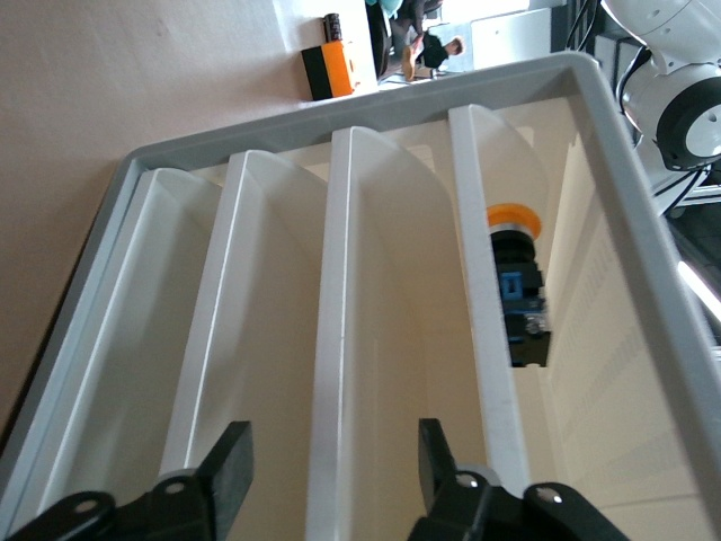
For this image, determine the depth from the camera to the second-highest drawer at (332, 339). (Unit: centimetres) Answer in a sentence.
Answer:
The second-highest drawer at (332, 339) has a depth from the camera of 18.6 centimetres.
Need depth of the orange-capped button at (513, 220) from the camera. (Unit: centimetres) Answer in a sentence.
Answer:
Along the camera's viewing axis, the orange-capped button at (513, 220) is 22.6 centimetres out.
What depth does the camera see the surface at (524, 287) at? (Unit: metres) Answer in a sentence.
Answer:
The range from the camera to the surface at (524, 287) is 0.198 metres.
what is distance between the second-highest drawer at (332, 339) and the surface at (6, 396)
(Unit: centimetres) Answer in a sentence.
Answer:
The distance of the second-highest drawer at (332, 339) from the surface at (6, 396) is about 15.7 centimetres.
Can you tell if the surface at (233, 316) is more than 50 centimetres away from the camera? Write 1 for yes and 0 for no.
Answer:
0
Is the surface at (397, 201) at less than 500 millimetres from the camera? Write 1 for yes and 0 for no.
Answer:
1
